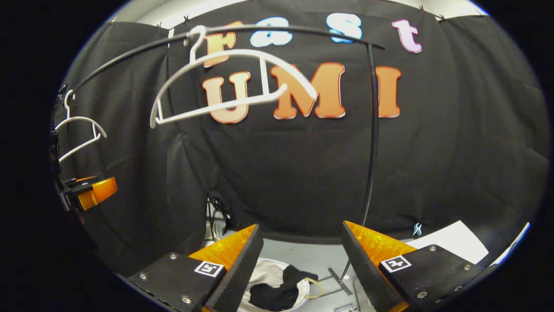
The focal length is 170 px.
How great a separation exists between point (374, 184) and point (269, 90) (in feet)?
2.942

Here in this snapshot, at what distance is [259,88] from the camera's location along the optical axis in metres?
0.844

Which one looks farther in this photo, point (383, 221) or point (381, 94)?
point (383, 221)

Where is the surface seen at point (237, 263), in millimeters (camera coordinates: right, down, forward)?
(-28, 79, 86)

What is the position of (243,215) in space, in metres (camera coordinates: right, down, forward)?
(-0.284, 0.548, 1.286)

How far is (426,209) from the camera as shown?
0.891 meters

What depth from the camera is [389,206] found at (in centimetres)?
96.1

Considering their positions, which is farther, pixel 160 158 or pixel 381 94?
pixel 160 158

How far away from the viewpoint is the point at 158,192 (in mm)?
961

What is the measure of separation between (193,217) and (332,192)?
1.094 m

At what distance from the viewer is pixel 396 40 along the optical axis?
548 mm

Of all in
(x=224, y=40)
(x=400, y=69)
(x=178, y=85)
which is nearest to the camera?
(x=400, y=69)

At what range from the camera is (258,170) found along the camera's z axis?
1047mm

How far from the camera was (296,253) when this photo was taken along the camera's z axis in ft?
3.938

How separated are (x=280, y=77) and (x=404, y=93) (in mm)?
698

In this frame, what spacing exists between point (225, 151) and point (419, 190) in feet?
4.549

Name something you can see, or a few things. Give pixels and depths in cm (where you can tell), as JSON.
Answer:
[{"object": "grey floor", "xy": [321, 260], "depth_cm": 110.1}, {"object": "white laundry hamper", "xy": [258, 302]}, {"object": "dark clothes", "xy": [282, 292]}, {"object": "black rail", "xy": [267, 28], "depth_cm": 24.5}]

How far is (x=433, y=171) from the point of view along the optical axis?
776 mm
